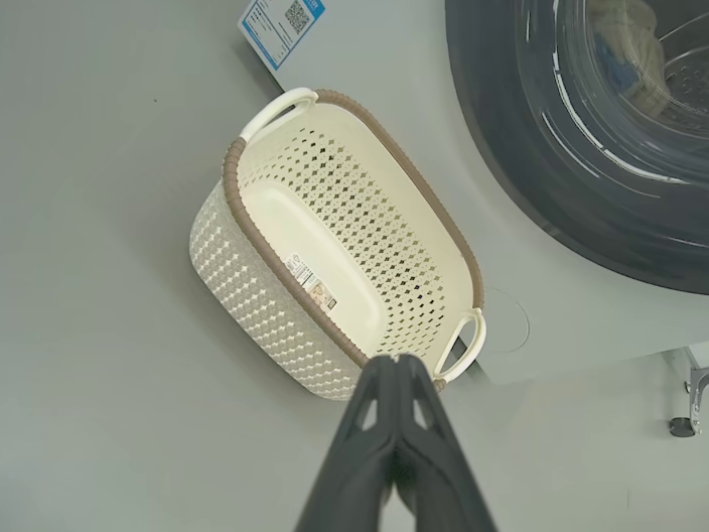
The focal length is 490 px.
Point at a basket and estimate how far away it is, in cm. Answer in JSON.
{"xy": [334, 261], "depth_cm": 59.0}
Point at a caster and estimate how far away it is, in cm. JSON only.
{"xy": [679, 425], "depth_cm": 117.0}
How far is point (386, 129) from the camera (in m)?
0.547
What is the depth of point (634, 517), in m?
0.925
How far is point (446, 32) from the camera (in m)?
0.432
